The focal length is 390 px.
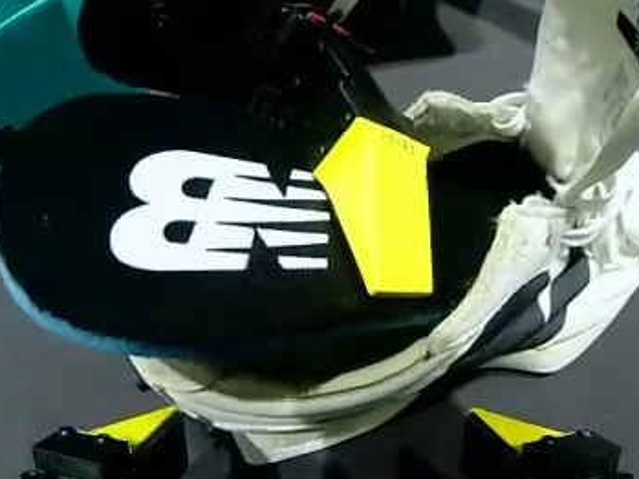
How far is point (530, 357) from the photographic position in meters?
0.156

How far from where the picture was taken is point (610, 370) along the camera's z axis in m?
0.161

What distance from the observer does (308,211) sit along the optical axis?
8.8 centimetres

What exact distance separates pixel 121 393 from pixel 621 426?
0.278 m

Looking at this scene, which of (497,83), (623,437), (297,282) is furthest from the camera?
(497,83)

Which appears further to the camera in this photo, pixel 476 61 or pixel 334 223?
pixel 476 61

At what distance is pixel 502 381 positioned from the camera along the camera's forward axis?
0.169 m

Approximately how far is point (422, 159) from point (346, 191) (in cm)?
2.1

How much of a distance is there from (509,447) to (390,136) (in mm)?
83

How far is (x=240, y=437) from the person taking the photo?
0.165 m

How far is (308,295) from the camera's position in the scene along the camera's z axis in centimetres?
7.4

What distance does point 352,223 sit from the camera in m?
0.087

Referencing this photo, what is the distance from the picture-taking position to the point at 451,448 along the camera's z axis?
15.5 centimetres

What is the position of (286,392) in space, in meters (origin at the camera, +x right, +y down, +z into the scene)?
(-0.009, 0.041, 0.100)

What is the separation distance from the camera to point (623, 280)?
0.468ft

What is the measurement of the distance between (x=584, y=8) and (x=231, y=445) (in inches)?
8.84

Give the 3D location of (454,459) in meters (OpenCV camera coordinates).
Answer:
(0.063, 0.102, 0.152)

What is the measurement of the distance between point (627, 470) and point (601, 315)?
94mm

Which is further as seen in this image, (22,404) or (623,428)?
(22,404)

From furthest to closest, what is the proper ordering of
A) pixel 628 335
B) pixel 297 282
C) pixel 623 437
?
pixel 628 335, pixel 623 437, pixel 297 282

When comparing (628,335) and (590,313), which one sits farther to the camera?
(628,335)

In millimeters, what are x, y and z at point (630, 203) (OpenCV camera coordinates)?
(152, -22, 145)

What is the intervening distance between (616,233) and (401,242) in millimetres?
127
